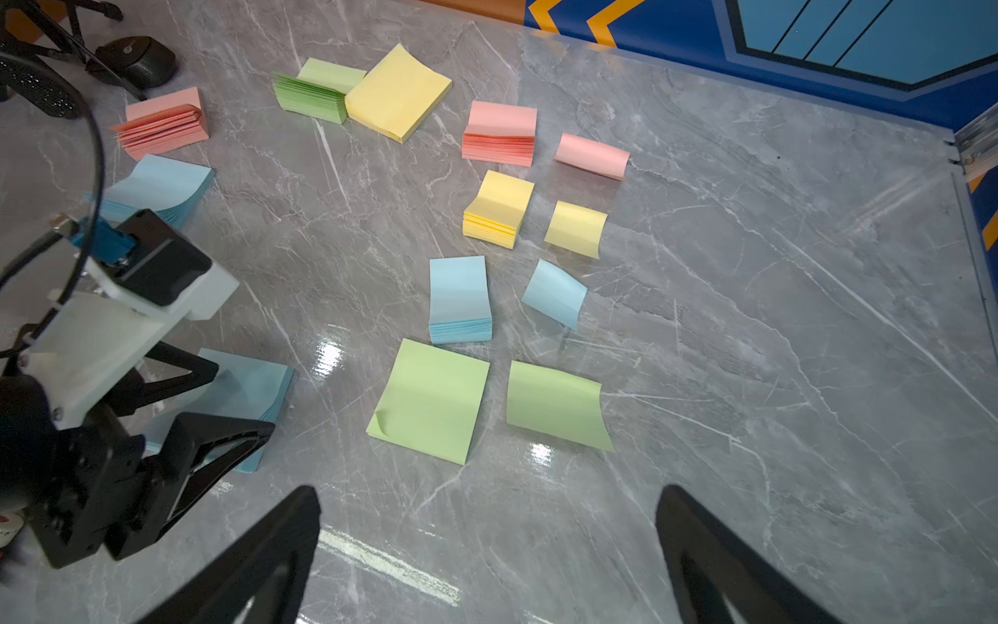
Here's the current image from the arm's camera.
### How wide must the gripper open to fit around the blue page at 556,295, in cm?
5.1 cm

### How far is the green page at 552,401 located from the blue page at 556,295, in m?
0.089 m

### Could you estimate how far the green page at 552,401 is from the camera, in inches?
11.4 in

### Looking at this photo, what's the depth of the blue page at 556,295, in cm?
32.0 cm

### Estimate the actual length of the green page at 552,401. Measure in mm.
79 mm

